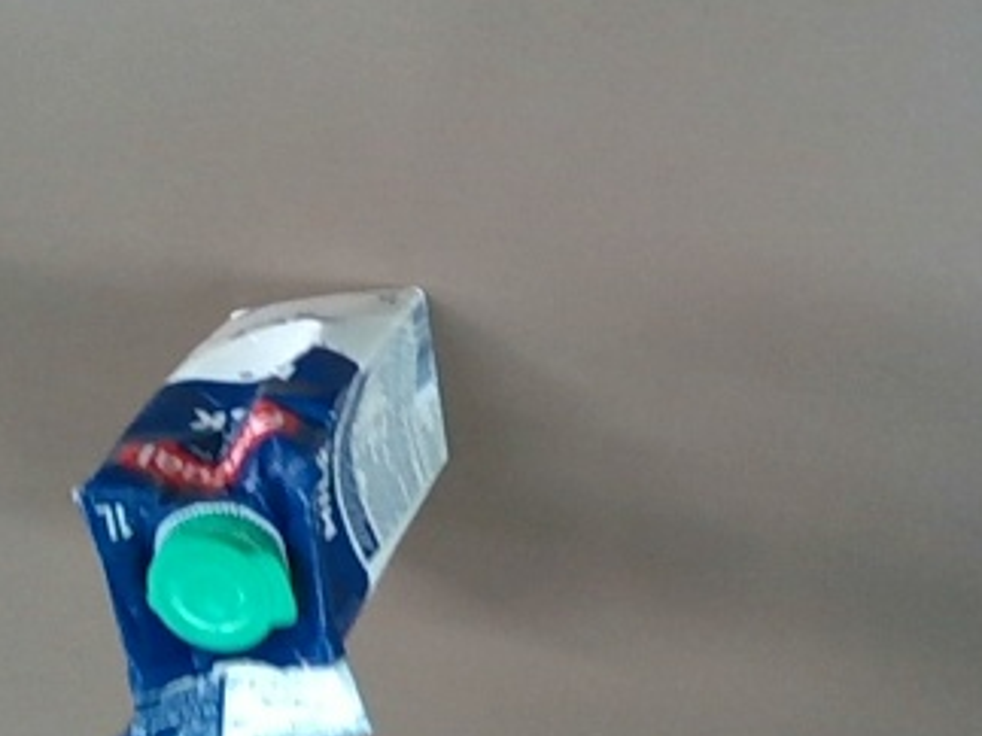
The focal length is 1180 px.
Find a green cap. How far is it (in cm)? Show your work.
Position in the image: (217, 579)
Edges: (221, 506), (221, 652)
Apparent size = 652 - 506 = 146 px
Actual size ~ 3.4 cm
Depth = focal length * actual size / apparent size = 1180 * 3.4 / 146 = 27.5 cm
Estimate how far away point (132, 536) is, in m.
0.27
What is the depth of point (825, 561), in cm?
47.1
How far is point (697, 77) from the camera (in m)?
0.42
